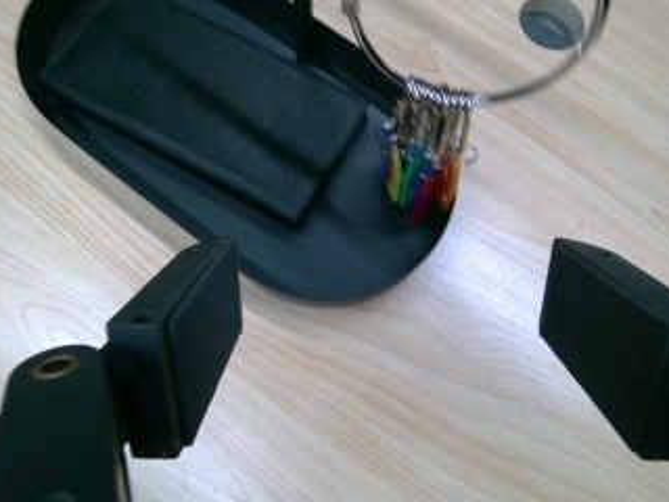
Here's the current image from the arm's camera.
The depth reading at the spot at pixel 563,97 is 312 mm.
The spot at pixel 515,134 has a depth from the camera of 305 mm.
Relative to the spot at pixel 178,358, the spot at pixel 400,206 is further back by 214 mm.
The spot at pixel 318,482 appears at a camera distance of 251 mm.
